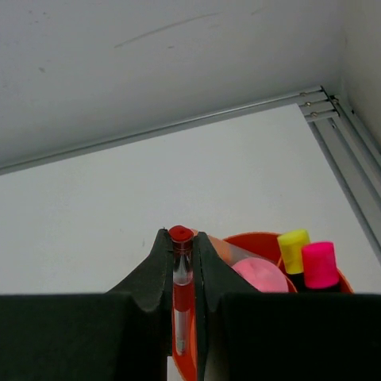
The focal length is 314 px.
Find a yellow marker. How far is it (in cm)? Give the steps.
Location: (294, 248)
Edges: (291, 231), (301, 272)
Size in the image = √((301 − 291)² + (272 − 231)²) = 42 px
True size ≈ 3.4 cm
Distance = focal length × true size ÷ size in the image = 314 × 3.4 ÷ 42 = 25.4 cm
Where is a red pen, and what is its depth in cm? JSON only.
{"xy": [182, 274], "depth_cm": 13.7}
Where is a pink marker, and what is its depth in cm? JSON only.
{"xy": [318, 263], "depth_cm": 24.1}
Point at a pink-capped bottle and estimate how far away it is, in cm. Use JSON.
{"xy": [260, 275], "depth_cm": 19.8}
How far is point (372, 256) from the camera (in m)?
0.342
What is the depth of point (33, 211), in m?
0.513
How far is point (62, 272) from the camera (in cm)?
42.5
